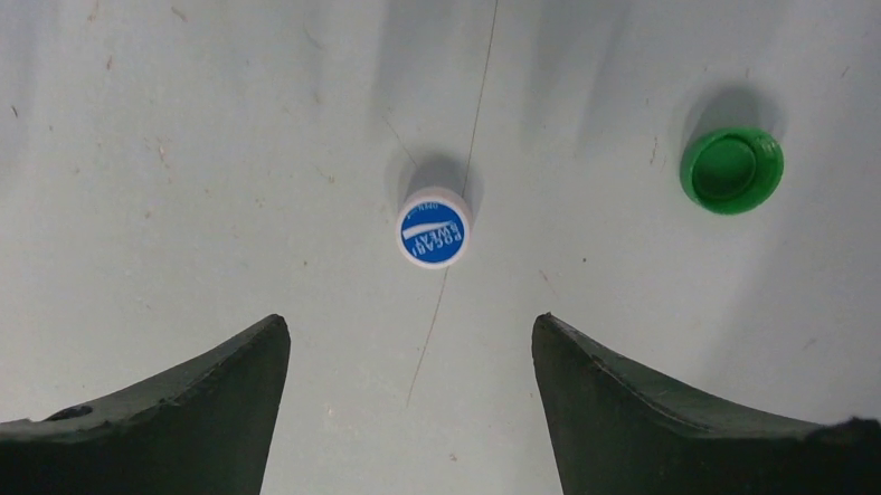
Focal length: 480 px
Operator: From the camera's view, which side of the green cap located at (731, 164) faces away from the white cap located at (435, 220), right or left, so a sideways reach there won't hit the white cap located at (435, 220)?
Robot: Right.
Operator: If the two objects switched spots, which would shift right in the camera's view, the green cap located at (731, 164) or the white cap located at (435, 220)?
Robot: The white cap.
